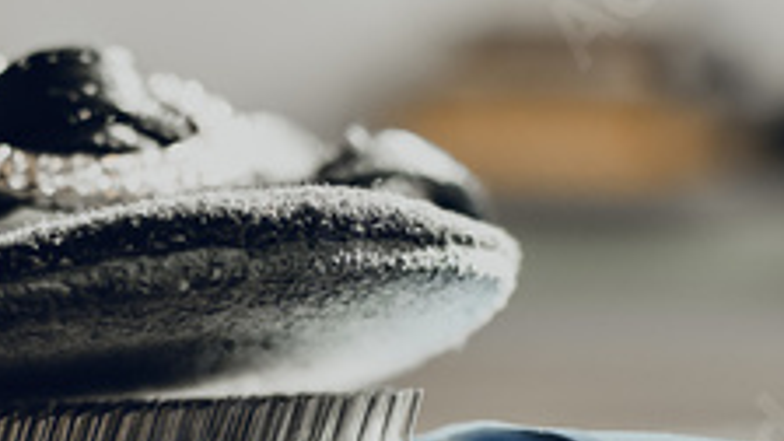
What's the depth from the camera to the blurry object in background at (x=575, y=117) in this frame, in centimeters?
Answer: about 49.9 centimeters
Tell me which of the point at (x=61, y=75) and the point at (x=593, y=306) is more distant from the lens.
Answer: the point at (x=593, y=306)
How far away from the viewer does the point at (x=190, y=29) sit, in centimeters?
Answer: about 46.8 centimeters
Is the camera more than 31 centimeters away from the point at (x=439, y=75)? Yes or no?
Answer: yes
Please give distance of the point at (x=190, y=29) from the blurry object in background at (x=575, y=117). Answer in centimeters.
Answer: about 9.2 centimeters
